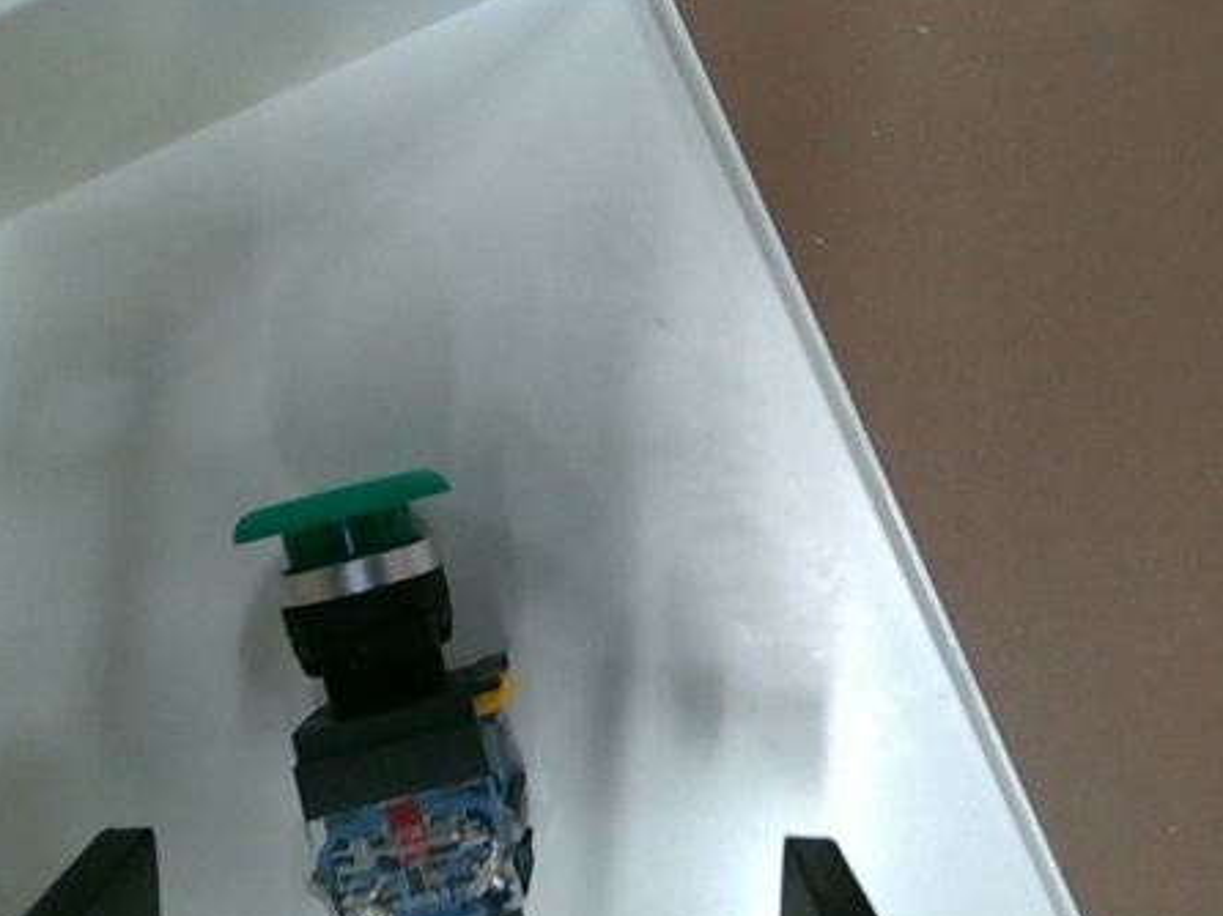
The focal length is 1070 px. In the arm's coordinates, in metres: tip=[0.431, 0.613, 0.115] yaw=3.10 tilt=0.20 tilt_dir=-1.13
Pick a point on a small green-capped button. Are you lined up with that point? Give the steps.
Small green-capped button: at (388, 706)
Where the gripper would land: (492, 836)
Offset right in the image ≈ -0.018 m
Offset up in the image ≈ 0.022 m
Image right, in the arm's axes = (cos(yaw), sin(yaw)) = (cos(3.10), sin(3.10)) = (-0.999, 0.042)
Image up, in the arm's axes = (-sin(yaw), cos(yaw)) = (-0.042, -0.999)
Move = offset right × image right + offset up × image up = -0.018 × (-0.999, 0.042) + 0.022 × (-0.042, -0.999) = (0.017, -0.023) m
New position = tip + move = (0.431, 0.613) + (0.017, -0.023) = (0.448, 0.590) m
Length of the move = √(0.017² + (-0.023)²) = 0.029 m
Lined up (within 0.02 m)? 0.029 ≥ 0.02, so no
